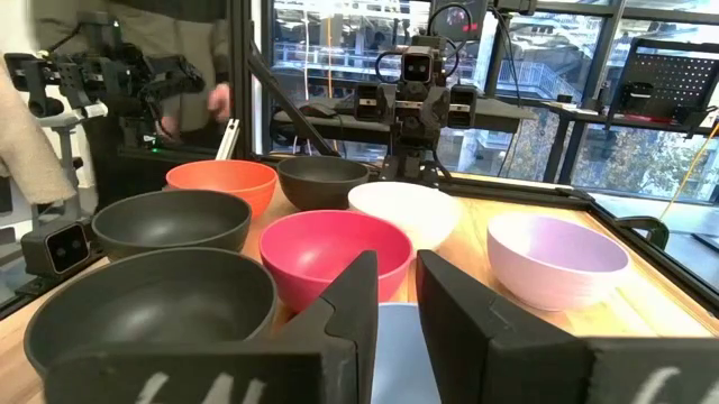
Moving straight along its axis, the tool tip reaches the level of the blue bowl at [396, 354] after 5.0 inches.
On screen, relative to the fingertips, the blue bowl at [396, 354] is lower.
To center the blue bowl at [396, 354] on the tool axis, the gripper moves 0.5 inches right and 6.0 inches down.
